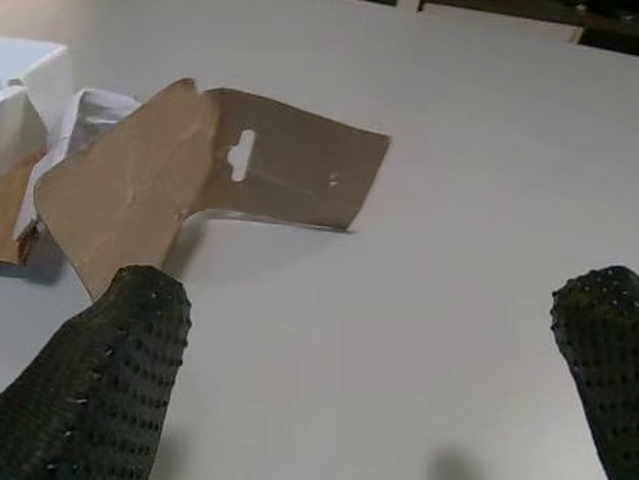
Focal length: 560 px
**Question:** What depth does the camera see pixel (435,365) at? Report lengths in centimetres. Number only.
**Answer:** 18

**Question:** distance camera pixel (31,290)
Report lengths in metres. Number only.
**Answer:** 0.18

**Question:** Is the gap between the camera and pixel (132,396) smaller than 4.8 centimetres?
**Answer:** No

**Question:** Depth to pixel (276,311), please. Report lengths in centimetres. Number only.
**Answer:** 20

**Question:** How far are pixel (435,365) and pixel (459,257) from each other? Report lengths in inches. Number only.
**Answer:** 3

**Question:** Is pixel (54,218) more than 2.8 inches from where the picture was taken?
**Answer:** Yes

